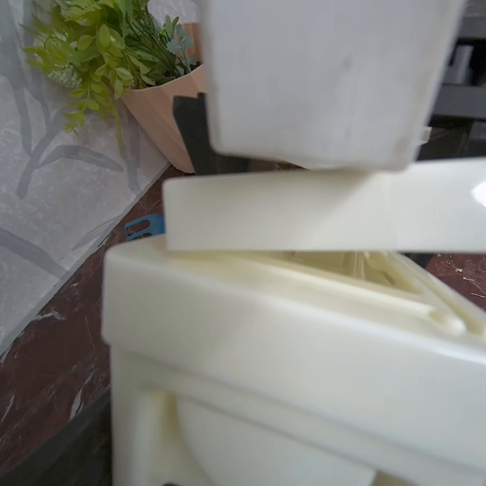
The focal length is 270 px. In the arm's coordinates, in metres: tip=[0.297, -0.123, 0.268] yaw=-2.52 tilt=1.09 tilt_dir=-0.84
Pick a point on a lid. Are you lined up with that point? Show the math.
Lid: pixel (363, 205)
Spot straight below the gripper: (314, 430)
Offset right in the picture: about 0.032 m
Offset up in the picture: about 0.023 m
Picture right, in the arm's axes = (cos(yaw), sin(yaw)) = (cos(-2.52), sin(-2.52)) = (-0.813, -0.582)
Picture up, in the arm's axes = (-sin(yaw), cos(yaw)) = (0.582, -0.813)
Move = offset right * picture right + offset up * picture up = 0.032 * (-0.813, -0.582) + 0.023 * (0.582, -0.813) = (-0.013, -0.037) m
Target = tip + move = (0.297, -0.123) + (-0.013, -0.037) = (0.284, -0.160) m
Length of the move = sqrt((-0.013)^2 + (-0.037)^2) = 0.039 m
Lined up (within 0.02 m)? 0.039 >= 0.02, so no
